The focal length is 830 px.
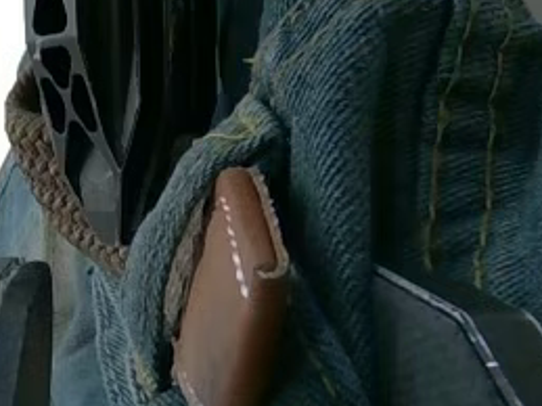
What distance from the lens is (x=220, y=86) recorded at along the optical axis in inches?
6.41

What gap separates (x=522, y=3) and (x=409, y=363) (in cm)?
5.8

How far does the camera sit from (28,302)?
7.4 cm

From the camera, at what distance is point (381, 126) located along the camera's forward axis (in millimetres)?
108

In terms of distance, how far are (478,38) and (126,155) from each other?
0.07m

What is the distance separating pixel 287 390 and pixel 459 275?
3.0cm

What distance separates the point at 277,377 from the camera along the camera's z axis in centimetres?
8.7

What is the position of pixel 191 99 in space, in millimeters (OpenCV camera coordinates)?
(-16, -20, 158)

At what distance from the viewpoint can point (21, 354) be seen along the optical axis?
0.220ft

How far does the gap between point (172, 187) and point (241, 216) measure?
22mm

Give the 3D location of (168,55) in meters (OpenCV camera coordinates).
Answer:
(-0.019, -0.027, 0.153)

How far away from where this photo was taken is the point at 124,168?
0.496 feet

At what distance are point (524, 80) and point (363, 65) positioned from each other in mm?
23

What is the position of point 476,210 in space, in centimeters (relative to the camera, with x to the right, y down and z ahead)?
(2.5, 0.1, 10.8)

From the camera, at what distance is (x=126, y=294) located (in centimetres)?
11.2

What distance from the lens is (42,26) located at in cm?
15.5

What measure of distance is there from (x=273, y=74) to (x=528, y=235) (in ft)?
0.12

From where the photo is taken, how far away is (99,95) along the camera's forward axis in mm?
149
